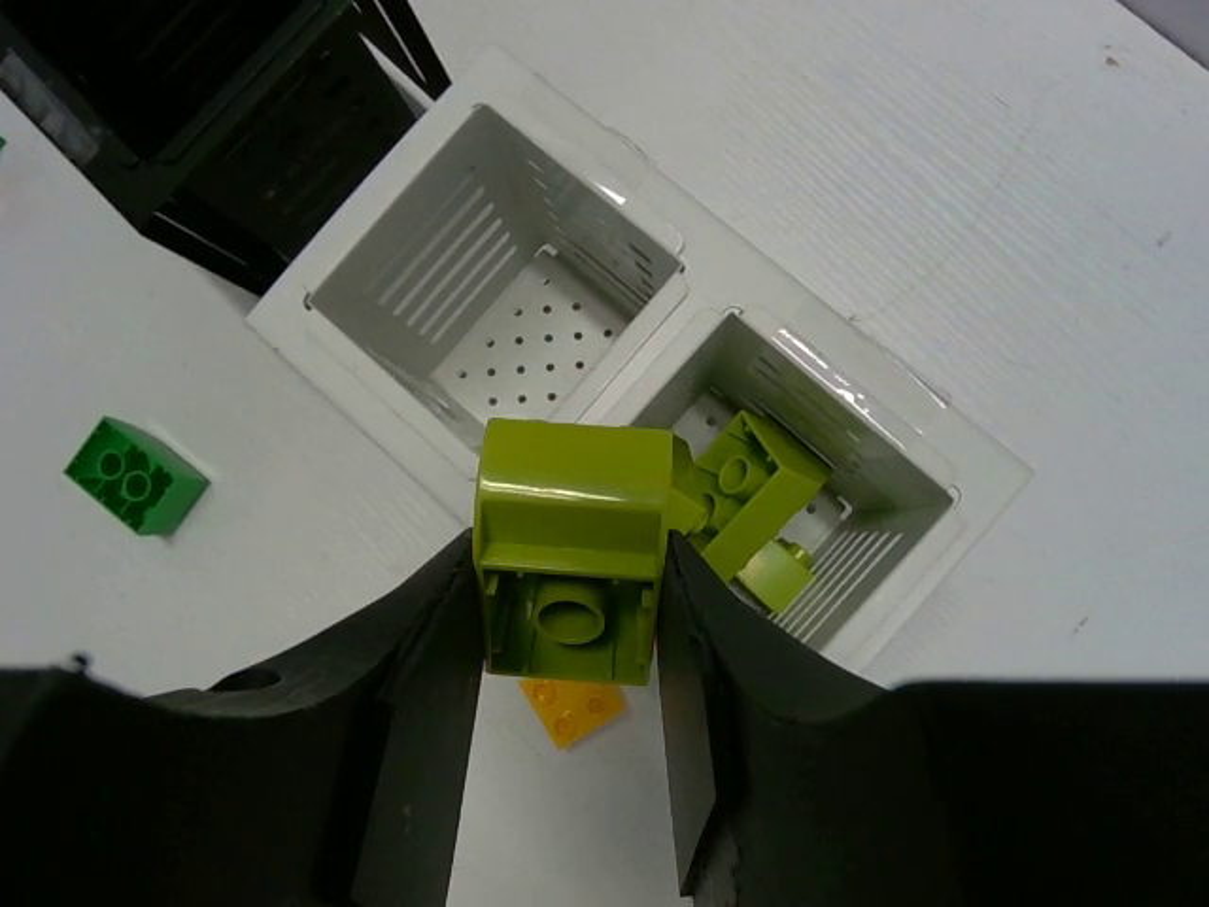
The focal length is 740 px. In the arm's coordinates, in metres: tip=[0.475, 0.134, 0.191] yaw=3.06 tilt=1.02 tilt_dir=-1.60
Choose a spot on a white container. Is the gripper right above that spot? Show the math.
White container: at (514, 269)
Going straight down, the gripper lands at: (573, 546)
Gap right in the image ≈ -0.043 m
Gap up in the image ≈ 0.115 m
Image right, in the arm's axes = (cos(yaw), sin(yaw)) = (cos(3.06), sin(3.06)) = (-0.997, 0.082)
Image up, in the arm's axes = (-sin(yaw), cos(yaw)) = (-0.082, -0.997)
Move = gap right × image right + gap up × image up = -0.043 × (-0.997, 0.082) + 0.115 × (-0.082, -0.997) = (0.033, -0.118) m
Goal = tip + move = (0.475, 0.134) + (0.033, -0.118) = (0.508, 0.016) m
Distance to move = √(0.033² + (-0.118)²) = 0.123 m
Lined up (within 0.02 m)? 0.123 ≥ 0.02, so no
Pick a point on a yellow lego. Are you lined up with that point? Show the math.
Yellow lego: at (573, 709)
Going straight down, the gripper lands at: (573, 546)
Gap right in the image ≈ -0.019 m
Gap up in the image ≈ -0.063 m
Image right, in the arm's axes = (cos(yaw), sin(yaw)) = (cos(3.06), sin(3.06)) = (-0.997, 0.082)
Image up, in the arm's axes = (-sin(yaw), cos(yaw)) = (-0.082, -0.997)
Move = gap right × image right + gap up × image up = -0.019 × (-0.997, 0.082) + (-0.063) × (-0.082, -0.997) = (0.024, 0.061) m
Goal = tip + move = (0.475, 0.134) + (0.024, 0.061) = (0.499, 0.195) m
Distance to move = √(0.024² + 0.061²) = 0.066 m
Lined up (within 0.02 m)? 0.066 ≥ 0.02, so no
